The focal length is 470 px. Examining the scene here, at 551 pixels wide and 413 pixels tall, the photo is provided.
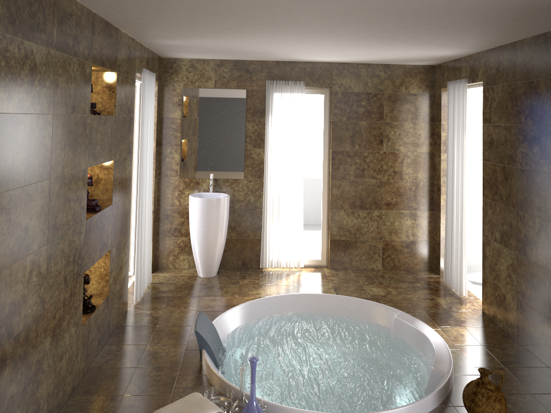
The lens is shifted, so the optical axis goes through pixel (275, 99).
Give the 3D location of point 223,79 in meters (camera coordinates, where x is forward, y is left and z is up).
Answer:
(5.62, 0.63, 0.25)

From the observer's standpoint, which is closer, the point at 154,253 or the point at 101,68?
the point at 101,68

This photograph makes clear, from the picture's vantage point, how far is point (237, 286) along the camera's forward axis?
495cm

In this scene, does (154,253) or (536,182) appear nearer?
(536,182)

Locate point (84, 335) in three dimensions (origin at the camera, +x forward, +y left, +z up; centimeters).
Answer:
(318, 131, -161)

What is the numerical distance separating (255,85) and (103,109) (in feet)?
7.24

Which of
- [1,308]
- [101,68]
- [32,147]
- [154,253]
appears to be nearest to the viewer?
[1,308]

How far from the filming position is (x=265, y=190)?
5541 millimetres

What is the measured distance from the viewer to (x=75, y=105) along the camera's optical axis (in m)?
2.92

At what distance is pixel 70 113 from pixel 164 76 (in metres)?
2.77

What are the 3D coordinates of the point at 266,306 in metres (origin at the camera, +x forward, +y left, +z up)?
(4.06, 0.08, -1.81)

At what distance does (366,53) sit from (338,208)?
1.95 m

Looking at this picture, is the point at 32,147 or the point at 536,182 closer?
the point at 32,147

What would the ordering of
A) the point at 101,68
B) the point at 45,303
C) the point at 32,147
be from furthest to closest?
the point at 101,68, the point at 45,303, the point at 32,147

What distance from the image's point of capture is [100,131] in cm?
342

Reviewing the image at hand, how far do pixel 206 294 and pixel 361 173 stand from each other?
7.39ft

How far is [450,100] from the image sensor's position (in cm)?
519

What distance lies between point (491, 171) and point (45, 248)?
372 cm

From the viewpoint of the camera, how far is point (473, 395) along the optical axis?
257 centimetres

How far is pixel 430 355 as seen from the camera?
3.30 meters

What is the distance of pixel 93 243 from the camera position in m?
3.32

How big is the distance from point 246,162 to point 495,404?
3551mm

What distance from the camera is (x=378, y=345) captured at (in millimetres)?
3551
